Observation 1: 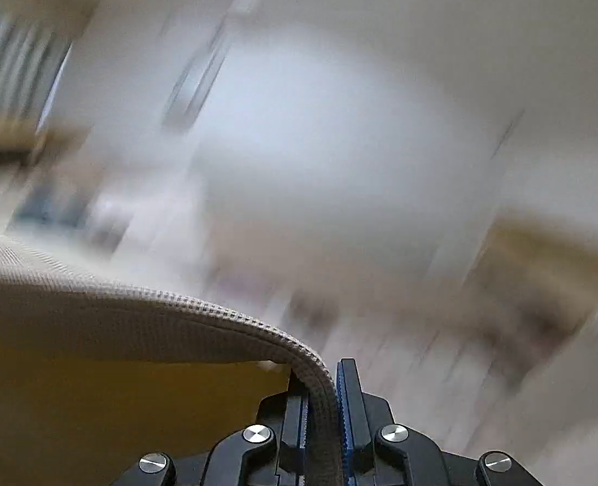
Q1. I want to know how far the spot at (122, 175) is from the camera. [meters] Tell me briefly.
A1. Around 1.25m.

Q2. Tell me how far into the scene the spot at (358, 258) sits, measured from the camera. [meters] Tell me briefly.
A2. It's about 1.40m away.

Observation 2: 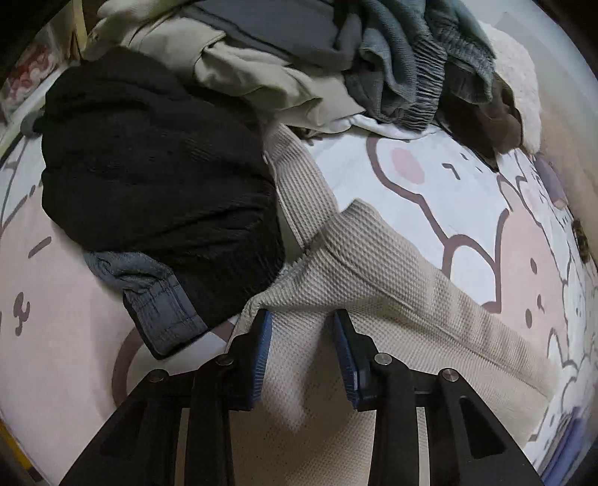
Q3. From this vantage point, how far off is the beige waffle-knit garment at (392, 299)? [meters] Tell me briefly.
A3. 0.10m or so.

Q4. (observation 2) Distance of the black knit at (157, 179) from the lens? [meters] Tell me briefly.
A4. 0.08m from the camera.

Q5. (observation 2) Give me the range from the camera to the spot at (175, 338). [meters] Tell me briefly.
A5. Approximately 0.10m.

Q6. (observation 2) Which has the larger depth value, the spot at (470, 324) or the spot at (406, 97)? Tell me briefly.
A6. It's the spot at (406, 97).

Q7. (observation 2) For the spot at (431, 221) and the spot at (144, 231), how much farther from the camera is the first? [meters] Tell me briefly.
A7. Around 0.09m deeper.

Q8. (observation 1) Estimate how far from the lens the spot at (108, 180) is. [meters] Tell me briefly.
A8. Roughly 1.15m.

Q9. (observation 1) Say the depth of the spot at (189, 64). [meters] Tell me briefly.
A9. Close to 1.24m.

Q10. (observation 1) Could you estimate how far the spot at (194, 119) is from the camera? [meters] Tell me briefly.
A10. That's 1.32m.

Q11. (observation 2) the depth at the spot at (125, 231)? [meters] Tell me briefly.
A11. Its depth is about 0.08m.

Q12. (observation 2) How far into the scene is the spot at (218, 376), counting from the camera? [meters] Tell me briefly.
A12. Maybe 0.06m.

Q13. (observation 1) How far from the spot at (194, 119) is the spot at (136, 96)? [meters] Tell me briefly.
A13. The distance is about 0.31m.

